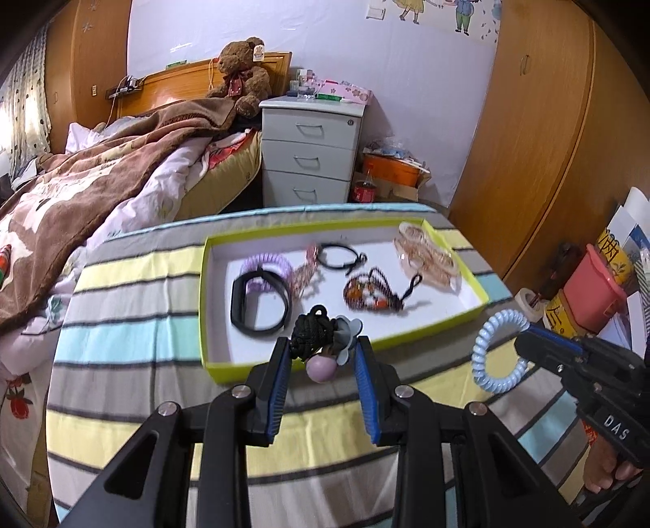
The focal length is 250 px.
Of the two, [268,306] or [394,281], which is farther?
[394,281]

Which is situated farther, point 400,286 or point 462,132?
point 462,132

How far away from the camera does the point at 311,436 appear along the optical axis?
0.16 meters

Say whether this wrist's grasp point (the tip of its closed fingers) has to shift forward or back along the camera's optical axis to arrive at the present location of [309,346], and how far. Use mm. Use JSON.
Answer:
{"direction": "back", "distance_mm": 21}

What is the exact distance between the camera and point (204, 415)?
0.228 feet

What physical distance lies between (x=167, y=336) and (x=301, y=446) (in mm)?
152

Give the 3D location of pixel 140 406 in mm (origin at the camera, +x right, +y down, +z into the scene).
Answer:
(-150, 105, 146)

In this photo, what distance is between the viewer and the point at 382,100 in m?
1.06

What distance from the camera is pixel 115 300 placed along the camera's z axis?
0.21 meters

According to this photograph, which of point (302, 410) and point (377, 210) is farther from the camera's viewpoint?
point (377, 210)

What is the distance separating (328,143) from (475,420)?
100.0cm

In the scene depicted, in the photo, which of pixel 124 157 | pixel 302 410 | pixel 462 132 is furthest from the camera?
pixel 462 132

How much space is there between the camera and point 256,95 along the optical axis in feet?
2.80

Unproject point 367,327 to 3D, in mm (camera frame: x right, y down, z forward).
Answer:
(43, 45, 229)

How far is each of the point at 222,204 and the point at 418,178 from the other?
930 mm

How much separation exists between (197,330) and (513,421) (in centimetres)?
32.4

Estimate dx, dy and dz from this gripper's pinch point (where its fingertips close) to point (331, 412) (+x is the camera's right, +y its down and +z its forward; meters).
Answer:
(0.008, 0.068, 0.042)

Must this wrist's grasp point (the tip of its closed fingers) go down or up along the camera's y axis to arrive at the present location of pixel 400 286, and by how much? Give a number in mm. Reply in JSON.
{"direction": "up", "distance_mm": 27}

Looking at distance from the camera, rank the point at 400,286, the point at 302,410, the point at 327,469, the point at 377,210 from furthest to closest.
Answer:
1. the point at 377,210
2. the point at 400,286
3. the point at 302,410
4. the point at 327,469

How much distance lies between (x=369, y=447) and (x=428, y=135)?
4.786ft

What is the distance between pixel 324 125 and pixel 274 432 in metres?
0.98

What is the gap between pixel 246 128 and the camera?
0.92 metres

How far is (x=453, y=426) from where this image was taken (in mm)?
62

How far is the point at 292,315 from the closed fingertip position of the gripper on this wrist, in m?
0.10

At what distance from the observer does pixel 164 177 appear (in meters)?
0.51

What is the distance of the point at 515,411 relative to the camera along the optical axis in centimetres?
17.0

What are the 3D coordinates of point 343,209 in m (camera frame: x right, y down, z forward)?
(0.034, -0.107, 0.369)
